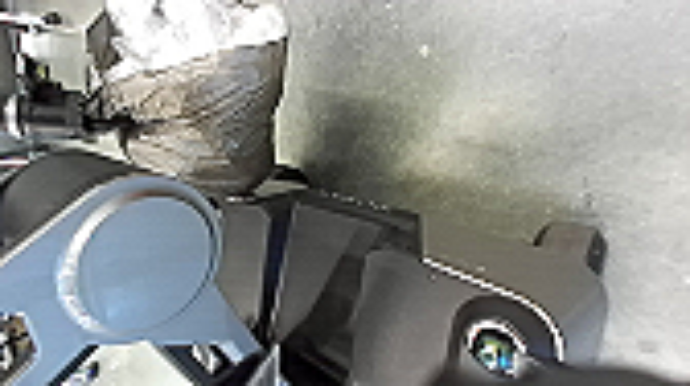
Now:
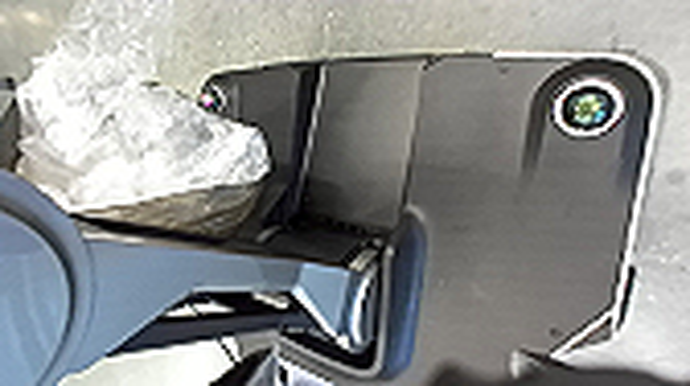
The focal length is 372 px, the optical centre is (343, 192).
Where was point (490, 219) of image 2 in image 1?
out of view
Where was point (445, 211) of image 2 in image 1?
out of view
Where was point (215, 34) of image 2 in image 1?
hidden
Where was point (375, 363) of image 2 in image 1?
out of view
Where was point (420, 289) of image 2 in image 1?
out of view
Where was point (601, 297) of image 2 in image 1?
out of view
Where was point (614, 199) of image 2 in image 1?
out of view
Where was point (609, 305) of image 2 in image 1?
out of view
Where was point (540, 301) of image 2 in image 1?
out of view
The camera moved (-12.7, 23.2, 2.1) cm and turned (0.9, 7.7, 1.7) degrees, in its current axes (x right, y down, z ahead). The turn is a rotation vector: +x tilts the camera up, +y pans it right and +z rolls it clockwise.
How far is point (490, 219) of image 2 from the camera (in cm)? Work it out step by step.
In image 1: out of view, so can't triangulate
Estimated depth ≈ 40.7 cm
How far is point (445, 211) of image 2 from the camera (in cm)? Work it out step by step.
In image 1: out of view, so can't triangulate
Estimated depth ≈ 42.9 cm
